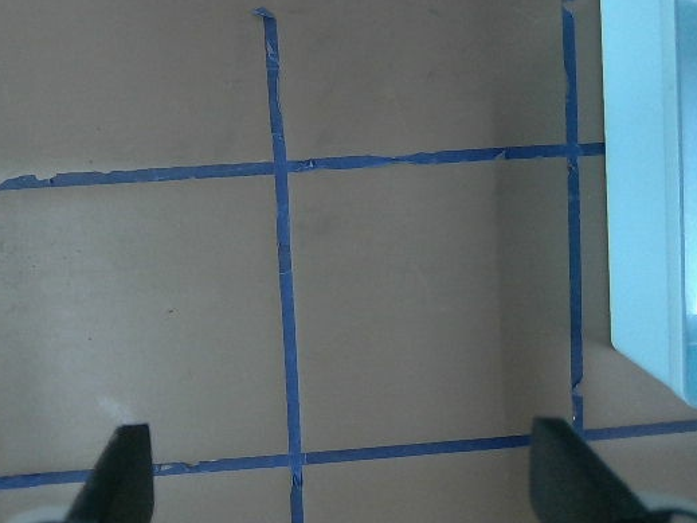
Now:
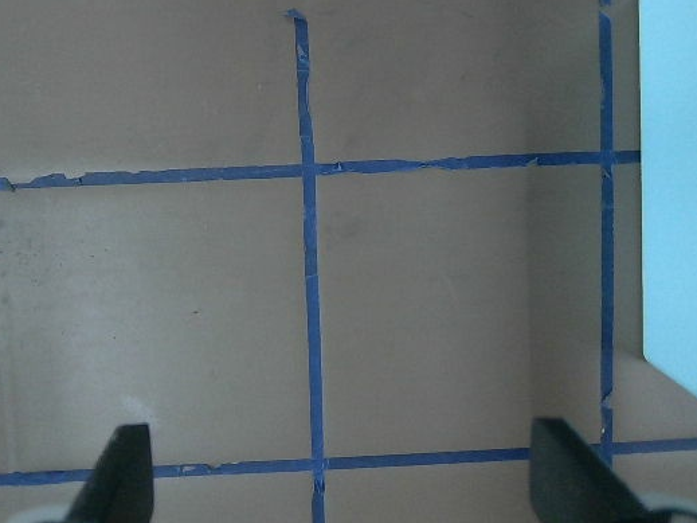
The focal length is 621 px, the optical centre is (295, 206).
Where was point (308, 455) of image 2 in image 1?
[285, 450]
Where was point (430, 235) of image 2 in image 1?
[401, 230]
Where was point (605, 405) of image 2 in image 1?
[575, 393]
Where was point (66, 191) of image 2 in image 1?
[37, 192]
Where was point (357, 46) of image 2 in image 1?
[326, 44]
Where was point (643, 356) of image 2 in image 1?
[612, 345]
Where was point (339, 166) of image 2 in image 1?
[310, 162]
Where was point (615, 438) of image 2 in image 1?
[586, 425]
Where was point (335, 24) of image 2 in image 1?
[303, 23]
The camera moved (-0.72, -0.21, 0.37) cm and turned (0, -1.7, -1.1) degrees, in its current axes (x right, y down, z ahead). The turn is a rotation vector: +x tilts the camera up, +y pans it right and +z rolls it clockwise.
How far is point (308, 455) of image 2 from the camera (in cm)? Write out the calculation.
Same point in image 1: (285, 450)
Lens distortion: small
With the camera's turn undone = (285, 450) rotated by (0, 1.7, 1.1) degrees = (299, 450)
Disparity in x = 299 - 308 = -9 px, too small to triangulate
Depth ≈ 50.8 cm
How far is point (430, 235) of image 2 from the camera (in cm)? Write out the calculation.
Same point in image 1: (401, 230)
Lens distortion: small
With the camera's turn undone = (401, 230) rotated by (0, 1.7, 1.1) degrees = (420, 232)
Disparity in x = 420 - 430 = -10 px
Pixels from centre = 420 - 295 = 125 px
Depth = (focal length · move right - pixels from centre · move ahead) / disparity = (621 · (-0.72) - 125 · 0.37) / (-10) = (-447.12 - 46.25) / (-10) = -493.37 / (-10) = 49.3 cm
